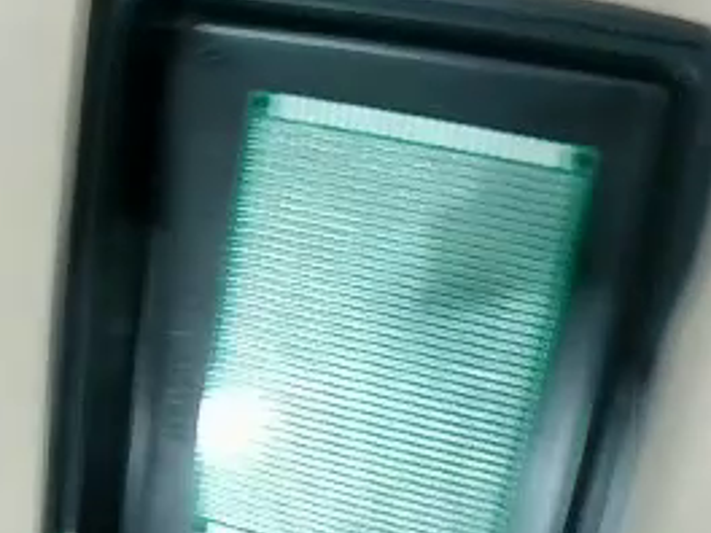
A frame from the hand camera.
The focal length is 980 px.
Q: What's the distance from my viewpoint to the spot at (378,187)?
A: 22.3 centimeters
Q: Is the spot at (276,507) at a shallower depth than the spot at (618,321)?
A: no
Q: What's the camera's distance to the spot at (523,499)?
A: 22.7 centimeters
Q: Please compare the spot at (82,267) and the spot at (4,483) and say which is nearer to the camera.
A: the spot at (82,267)
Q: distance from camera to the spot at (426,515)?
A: 23.5 centimeters
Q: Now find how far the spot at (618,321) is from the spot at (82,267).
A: 12.1 centimeters
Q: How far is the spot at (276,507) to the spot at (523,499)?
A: 6.5 centimeters
